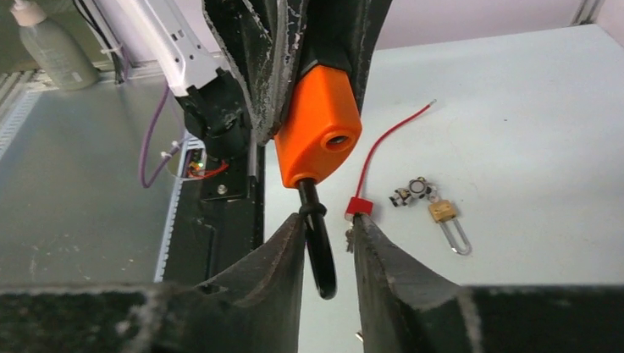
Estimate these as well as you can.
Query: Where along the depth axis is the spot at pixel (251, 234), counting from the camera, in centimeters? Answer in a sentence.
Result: Relative to the camera, the spot at pixel (251, 234) sits at a depth of 51.1 cm.
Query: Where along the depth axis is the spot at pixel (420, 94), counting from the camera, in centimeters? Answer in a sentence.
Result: Relative to the camera, the spot at pixel (420, 94) sits at a depth of 65.8 cm.
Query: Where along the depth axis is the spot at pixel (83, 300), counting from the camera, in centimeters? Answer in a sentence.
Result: Relative to the camera, the spot at pixel (83, 300) sits at a depth of 3.5 cm.
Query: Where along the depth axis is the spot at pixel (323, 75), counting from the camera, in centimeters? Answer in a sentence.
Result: Relative to the camera, the spot at pixel (323, 75) sits at a depth of 12.2 cm.
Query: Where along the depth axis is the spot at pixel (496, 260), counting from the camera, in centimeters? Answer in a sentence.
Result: Relative to the camera, the spot at pixel (496, 260) sits at a depth of 44.6 cm.
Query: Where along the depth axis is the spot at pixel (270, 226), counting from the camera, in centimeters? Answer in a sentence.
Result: Relative to the camera, the spot at pixel (270, 226) sits at a depth of 52.3 cm.
